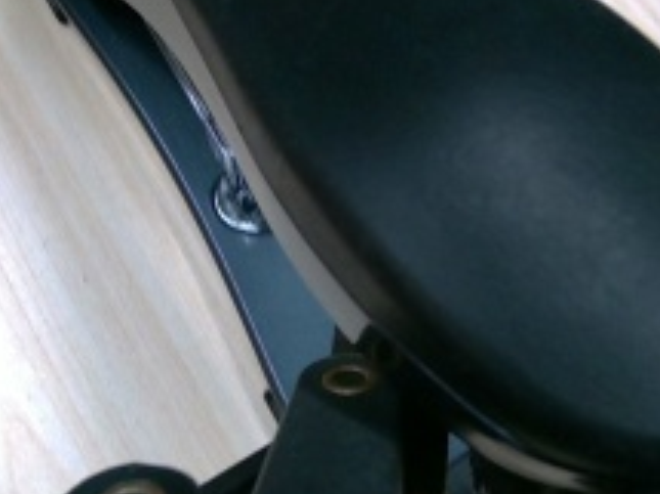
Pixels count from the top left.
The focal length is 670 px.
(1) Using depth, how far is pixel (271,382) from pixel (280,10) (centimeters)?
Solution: Somewhere around 11.0 centimeters.
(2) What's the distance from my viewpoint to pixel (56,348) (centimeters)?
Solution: It's 18.0 centimeters away.
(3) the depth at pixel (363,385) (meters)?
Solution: It's roughly 0.078 meters from the lens.
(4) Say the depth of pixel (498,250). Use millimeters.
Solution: Its depth is about 66 millimeters.
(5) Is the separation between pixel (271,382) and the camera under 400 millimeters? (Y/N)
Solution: Y
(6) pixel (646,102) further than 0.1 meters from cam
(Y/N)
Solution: N
